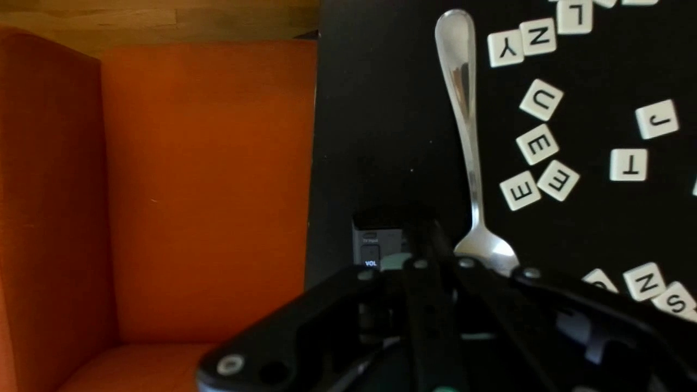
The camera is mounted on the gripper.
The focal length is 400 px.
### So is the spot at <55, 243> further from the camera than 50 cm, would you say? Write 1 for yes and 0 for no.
1

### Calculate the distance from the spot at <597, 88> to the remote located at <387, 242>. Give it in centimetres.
15 cm.

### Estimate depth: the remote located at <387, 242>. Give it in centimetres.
23 cm.

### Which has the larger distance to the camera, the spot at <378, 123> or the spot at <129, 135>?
The spot at <129, 135>.

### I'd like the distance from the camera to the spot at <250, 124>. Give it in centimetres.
69 cm.

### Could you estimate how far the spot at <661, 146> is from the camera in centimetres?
24 cm.

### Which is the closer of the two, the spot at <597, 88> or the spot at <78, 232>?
The spot at <597, 88>.

